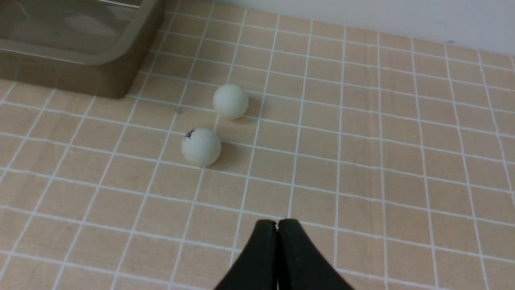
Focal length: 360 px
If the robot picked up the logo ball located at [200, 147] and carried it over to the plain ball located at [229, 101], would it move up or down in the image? Up.
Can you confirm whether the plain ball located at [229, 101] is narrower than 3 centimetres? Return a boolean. False
